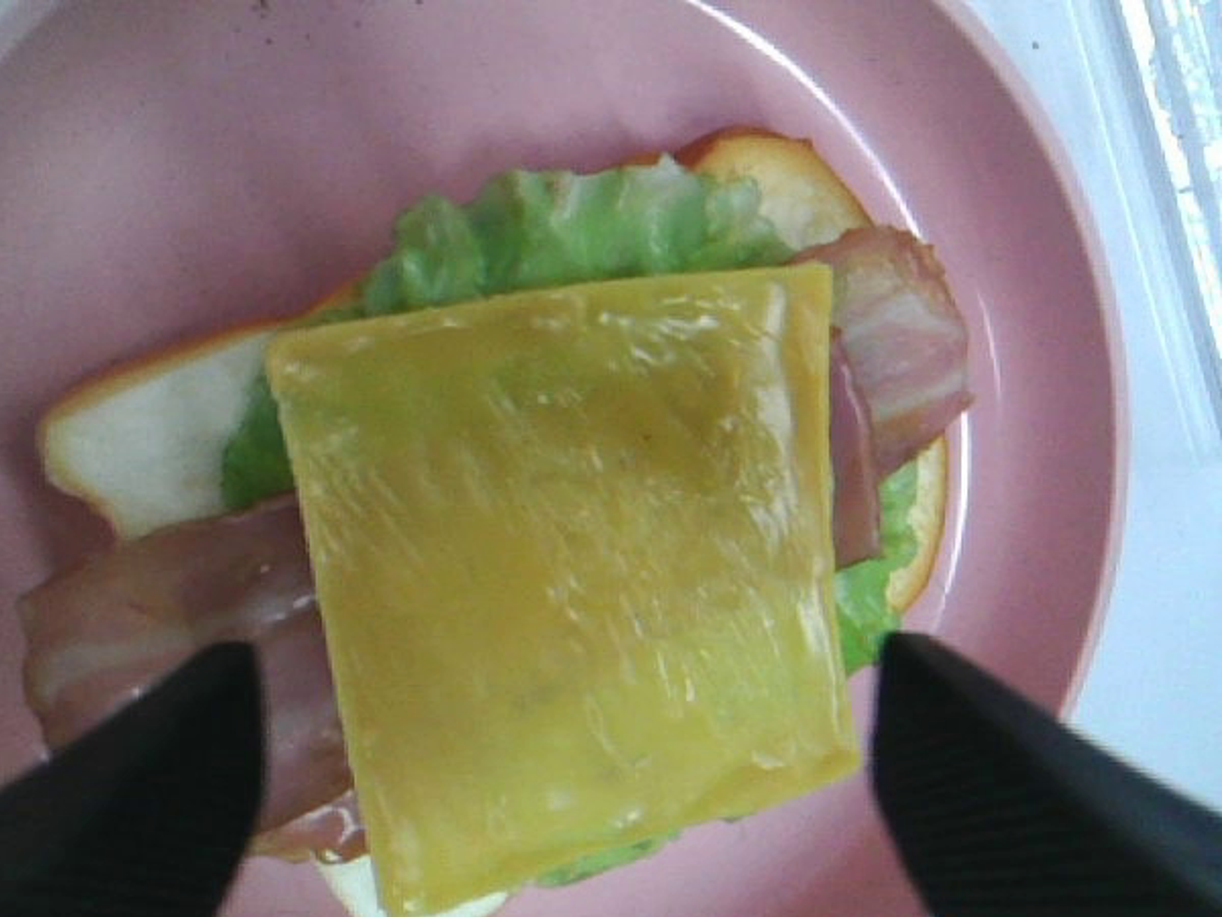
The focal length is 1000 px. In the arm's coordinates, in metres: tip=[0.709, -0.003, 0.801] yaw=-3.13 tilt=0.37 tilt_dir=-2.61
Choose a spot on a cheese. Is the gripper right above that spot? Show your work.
Cheese: at (552, 579)
Spot straight below the gripper: (534, 670)
Error right in the image ≈ 0.003 m
Error up in the image ≈ 0.011 m
Image right, in the arm's axes = (cos(yaw), sin(yaw)) = (cos(-3.13), sin(-3.13)) = (-1.000, -0.012)
Image up, in the arm's axes = (-sin(yaw), cos(yaw)) = (0.012, -1.000)
Move = error right × image right + error up × image up = 0.003 × (-1.000, -0.012) + 0.011 × (0.012, -1.000) = (-0.003, -0.011) m
New position = tip + move = (0.709, -0.003) + (-0.003, -0.011) = (0.706, -0.014) m
Length of the move = √((-0.003)² + (-0.011)²) = 0.011 m
Lined up (within 0.02 m)? 0.011 < 0.02, so yes
